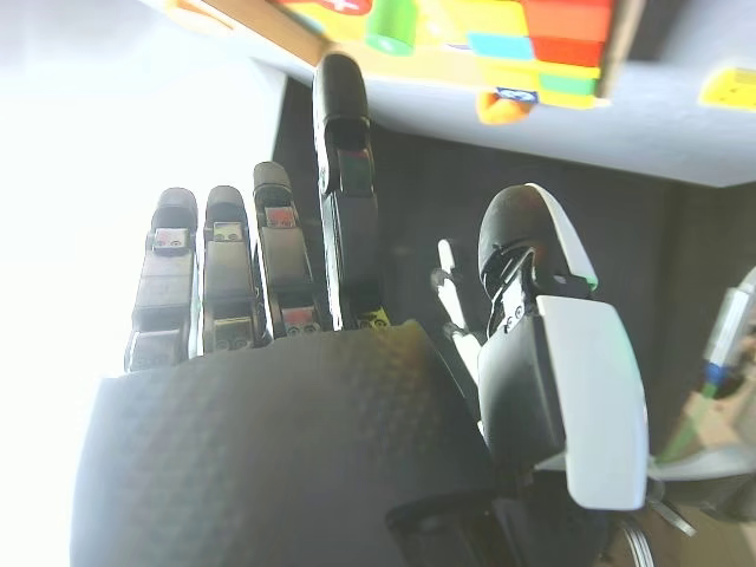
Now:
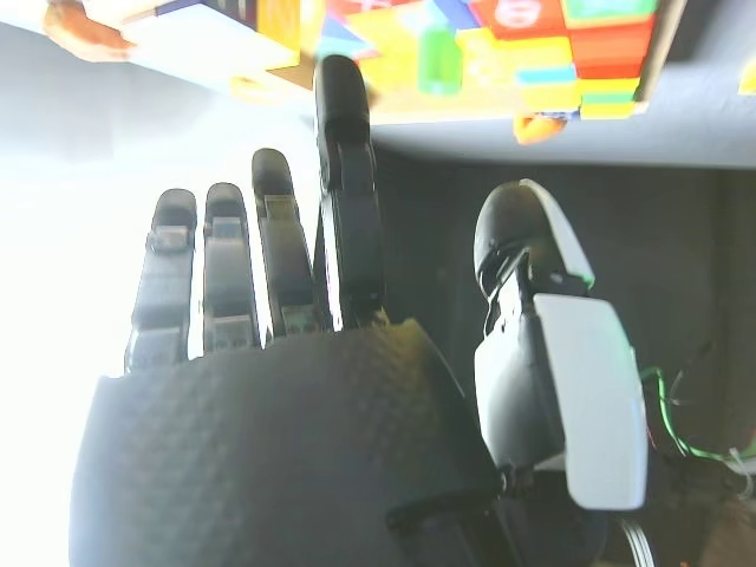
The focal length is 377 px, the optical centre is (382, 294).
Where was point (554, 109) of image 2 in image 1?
[512, 87]
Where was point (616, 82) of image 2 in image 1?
[575, 68]
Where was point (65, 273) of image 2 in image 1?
out of view
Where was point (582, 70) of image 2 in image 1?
[539, 48]
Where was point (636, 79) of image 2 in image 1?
[596, 69]
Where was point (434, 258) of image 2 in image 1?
[390, 232]
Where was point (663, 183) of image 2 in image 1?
[622, 186]
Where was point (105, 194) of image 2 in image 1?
[15, 115]
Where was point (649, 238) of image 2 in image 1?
[600, 238]
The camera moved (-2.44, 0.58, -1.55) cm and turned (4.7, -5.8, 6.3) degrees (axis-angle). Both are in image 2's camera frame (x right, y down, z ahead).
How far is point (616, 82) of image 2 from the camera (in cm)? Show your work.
Match in image 1: (575, 68)
Lens distortion: too large to triangulate
Depth ≈ 18.9 cm
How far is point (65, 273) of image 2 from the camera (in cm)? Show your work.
Match in image 1: out of view, so can't triangulate
Depth ≈ 36.7 cm
